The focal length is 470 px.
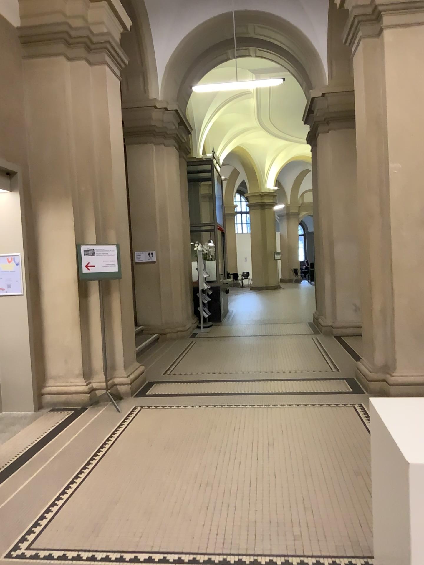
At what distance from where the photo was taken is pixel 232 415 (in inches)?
184

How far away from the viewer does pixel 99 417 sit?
4809 mm

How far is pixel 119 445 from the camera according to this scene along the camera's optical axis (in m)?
4.04

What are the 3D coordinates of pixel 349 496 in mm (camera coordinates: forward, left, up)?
(3029, -874, -1386)

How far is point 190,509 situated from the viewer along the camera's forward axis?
2.97 meters

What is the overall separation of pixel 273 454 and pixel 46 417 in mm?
2527

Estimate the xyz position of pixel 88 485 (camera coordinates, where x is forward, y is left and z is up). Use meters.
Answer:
(3.35, 0.89, -1.46)

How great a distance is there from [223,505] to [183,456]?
2.69 ft

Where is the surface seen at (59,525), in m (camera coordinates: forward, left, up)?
(2.85, 0.93, -1.48)

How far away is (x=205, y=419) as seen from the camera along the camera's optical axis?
15.1 ft

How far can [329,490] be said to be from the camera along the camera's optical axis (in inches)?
123

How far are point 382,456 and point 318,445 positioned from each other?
2375 mm

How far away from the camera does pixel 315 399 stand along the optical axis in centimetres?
494

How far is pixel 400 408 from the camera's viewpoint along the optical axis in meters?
1.71

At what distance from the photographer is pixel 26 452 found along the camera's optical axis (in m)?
3.97
